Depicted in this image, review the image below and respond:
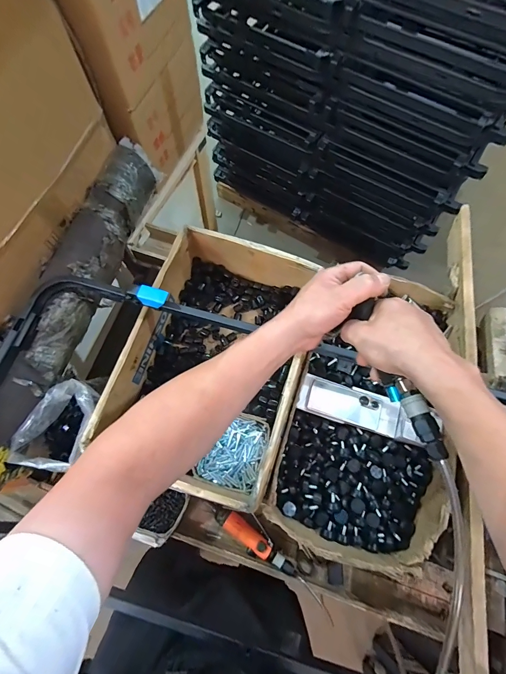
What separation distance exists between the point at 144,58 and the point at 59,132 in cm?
27.9

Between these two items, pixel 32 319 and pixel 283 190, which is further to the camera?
pixel 283 190

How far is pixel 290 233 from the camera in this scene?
5.661 ft

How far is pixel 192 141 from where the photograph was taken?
1037mm

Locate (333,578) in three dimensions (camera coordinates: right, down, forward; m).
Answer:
(0.179, 0.537, 0.700)

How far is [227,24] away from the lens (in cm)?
104.5

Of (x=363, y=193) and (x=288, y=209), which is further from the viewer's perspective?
(x=288, y=209)

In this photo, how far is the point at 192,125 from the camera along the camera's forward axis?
997mm

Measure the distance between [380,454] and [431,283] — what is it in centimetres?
105.1

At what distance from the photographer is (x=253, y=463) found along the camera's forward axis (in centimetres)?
66.6

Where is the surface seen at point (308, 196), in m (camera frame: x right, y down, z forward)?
(0.248, -0.628, 1.413)

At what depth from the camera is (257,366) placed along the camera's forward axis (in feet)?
1.20

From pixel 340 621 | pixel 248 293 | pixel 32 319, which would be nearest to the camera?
pixel 32 319

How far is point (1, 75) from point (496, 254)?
7.248 ft

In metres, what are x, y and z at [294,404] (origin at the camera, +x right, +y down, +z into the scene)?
(0.085, 0.139, 0.649)

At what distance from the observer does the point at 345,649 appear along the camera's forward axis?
47.91 inches

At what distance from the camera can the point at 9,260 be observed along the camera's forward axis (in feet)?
2.04

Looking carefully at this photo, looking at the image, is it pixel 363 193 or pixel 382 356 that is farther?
pixel 363 193

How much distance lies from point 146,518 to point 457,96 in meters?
1.31

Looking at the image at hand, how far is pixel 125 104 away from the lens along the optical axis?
28.22 inches

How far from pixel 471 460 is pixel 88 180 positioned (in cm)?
87.0

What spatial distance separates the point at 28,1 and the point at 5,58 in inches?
3.77

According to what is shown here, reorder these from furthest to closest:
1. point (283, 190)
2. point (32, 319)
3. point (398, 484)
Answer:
point (283, 190)
point (398, 484)
point (32, 319)
